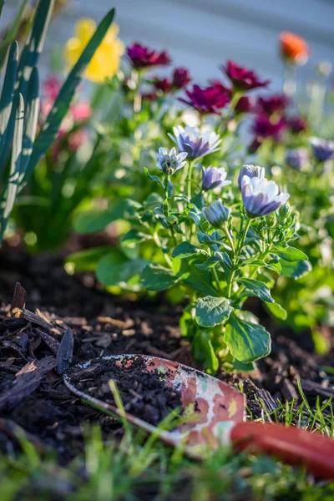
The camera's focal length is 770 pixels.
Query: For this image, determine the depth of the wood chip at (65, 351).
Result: Approximately 638 millimeters
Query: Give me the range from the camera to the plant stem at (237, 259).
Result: Approximately 609 millimeters
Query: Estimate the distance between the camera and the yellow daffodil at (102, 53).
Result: Approximately 1015 millimeters
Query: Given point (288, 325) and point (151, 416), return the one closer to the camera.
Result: Point (151, 416)
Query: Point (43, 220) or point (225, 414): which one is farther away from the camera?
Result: Point (43, 220)
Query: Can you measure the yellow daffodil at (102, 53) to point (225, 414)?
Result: Approximately 601 millimeters
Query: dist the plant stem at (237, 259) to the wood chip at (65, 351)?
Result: Approximately 163 millimeters
